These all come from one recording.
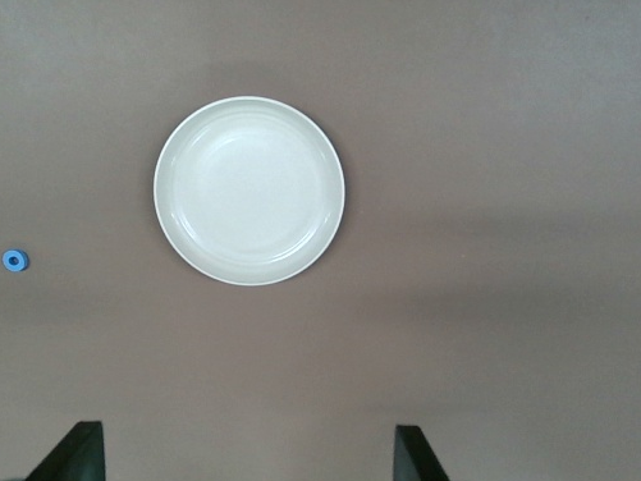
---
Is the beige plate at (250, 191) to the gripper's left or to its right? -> From what I can see, left.
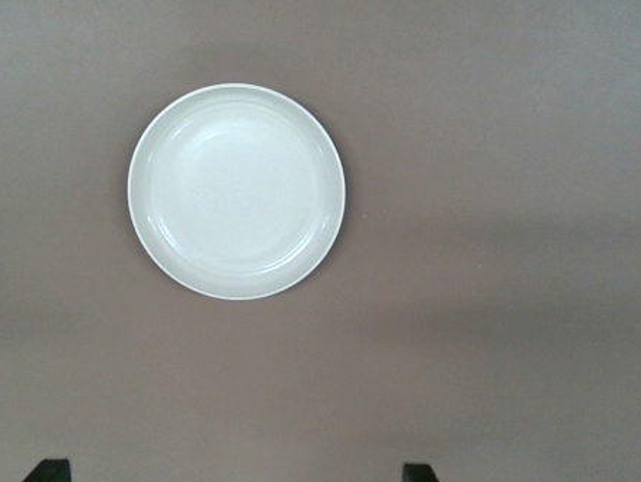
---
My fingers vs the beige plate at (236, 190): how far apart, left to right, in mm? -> That's 26 millimeters to the left.
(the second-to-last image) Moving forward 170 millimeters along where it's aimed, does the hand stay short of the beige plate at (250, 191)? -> yes
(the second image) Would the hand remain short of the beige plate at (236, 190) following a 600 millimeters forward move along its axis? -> no
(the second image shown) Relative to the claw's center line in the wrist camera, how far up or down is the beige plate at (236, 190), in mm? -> 92 millimeters up in the wrist view.
